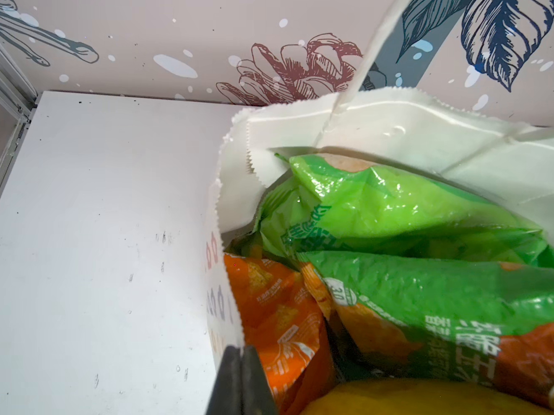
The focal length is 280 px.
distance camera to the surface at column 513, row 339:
14 cm
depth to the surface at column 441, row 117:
15 cm
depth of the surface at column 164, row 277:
34 cm
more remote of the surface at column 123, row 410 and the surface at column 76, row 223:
the surface at column 76, row 223
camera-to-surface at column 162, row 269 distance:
35 cm
